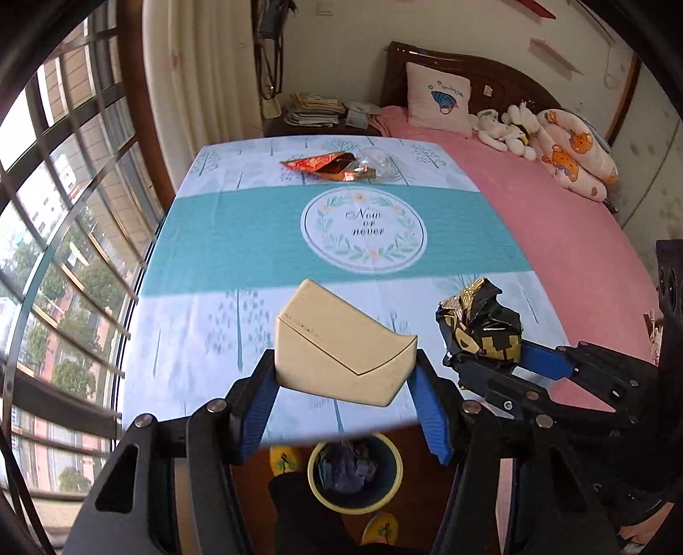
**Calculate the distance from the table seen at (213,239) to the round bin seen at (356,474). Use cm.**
72.7 centimetres

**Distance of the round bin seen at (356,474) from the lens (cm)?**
64.1 centimetres

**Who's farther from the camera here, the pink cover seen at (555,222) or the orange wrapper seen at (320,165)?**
The pink cover

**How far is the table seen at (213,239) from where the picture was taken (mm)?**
368 millimetres

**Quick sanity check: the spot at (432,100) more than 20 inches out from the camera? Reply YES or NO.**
YES

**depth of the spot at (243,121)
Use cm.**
76.2 centimetres

